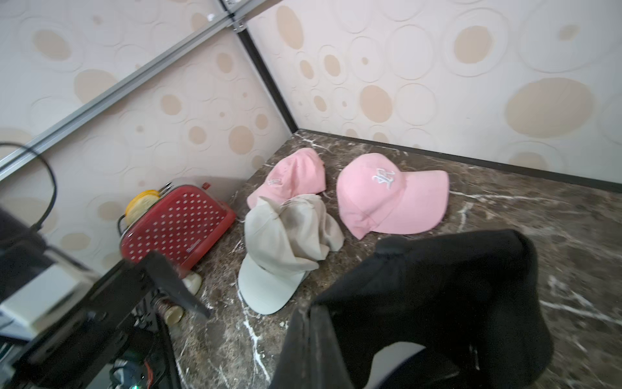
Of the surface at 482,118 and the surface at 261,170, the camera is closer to the surface at 482,118.
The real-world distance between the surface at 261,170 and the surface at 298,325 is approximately 79.7 cm.
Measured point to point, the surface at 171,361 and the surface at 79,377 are 35.8 cm apart.
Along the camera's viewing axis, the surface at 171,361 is 48.6 cm out.
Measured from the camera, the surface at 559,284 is 29.7 cm away.
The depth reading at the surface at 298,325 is 7.9 cm.
